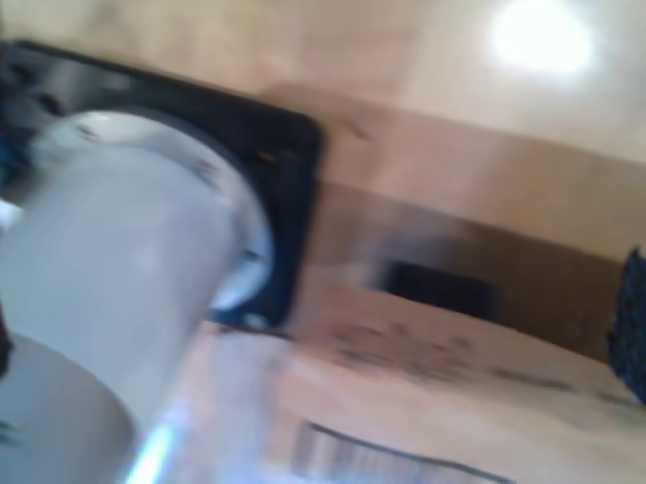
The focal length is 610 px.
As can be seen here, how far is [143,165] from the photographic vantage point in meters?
0.253

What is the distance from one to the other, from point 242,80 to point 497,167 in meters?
0.109

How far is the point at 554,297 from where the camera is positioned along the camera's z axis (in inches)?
11.31

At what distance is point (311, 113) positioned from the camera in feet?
0.830

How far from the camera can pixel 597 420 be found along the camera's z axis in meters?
0.198

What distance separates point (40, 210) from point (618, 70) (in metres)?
0.213

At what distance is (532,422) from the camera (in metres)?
0.199

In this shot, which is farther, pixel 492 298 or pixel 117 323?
pixel 492 298

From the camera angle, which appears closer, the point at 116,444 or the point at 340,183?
the point at 116,444

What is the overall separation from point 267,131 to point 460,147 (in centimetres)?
8.0

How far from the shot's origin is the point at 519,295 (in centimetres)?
29.2

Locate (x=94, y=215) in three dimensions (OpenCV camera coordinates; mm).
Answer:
(-83, -11, 228)

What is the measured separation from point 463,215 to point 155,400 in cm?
14.8

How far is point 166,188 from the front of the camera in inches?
9.87

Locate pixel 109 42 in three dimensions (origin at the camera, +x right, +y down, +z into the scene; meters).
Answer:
(-0.086, -0.083, 0.253)

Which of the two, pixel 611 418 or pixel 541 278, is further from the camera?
pixel 541 278

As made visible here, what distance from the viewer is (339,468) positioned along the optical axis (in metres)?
0.228
